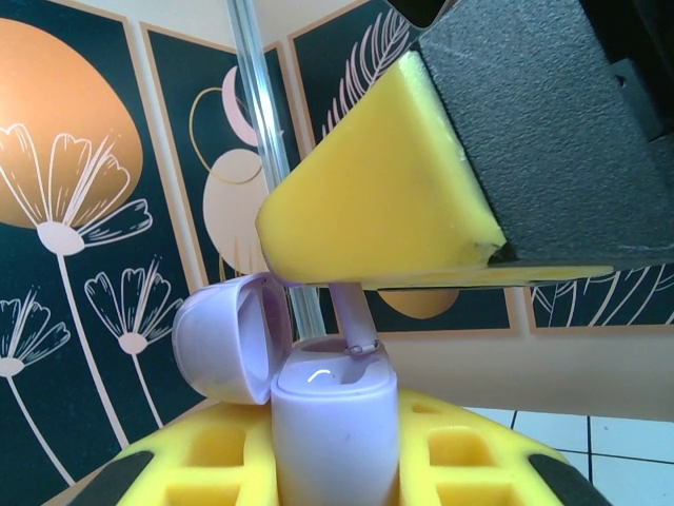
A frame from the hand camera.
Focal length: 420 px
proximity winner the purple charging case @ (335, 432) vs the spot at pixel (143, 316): The purple charging case @ (335, 432)
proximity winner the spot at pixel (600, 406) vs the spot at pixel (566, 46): The spot at pixel (566, 46)
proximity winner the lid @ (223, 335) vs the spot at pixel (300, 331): The lid @ (223, 335)
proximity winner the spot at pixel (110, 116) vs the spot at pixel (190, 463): The spot at pixel (190, 463)
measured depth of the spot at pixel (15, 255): 48 centimetres
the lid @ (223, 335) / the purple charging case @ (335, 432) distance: 2 centimetres
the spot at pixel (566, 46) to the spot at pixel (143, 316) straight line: 64 centimetres
